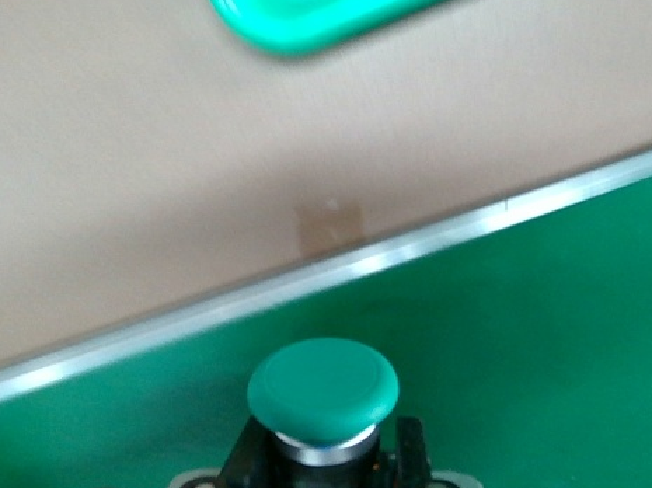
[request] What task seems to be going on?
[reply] Unclear from this view
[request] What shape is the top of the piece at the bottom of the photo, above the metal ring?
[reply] It is a round, flattened disc.
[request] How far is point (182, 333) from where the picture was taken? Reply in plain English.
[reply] About 18.2 cm from the camera.
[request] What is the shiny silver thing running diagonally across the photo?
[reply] It is a metal-looking strip along the edge between two surfaces.
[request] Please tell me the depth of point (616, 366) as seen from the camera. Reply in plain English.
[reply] About 17.4 cm.
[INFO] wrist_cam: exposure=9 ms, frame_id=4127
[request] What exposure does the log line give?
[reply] The log gives an exposure of 9 ms.
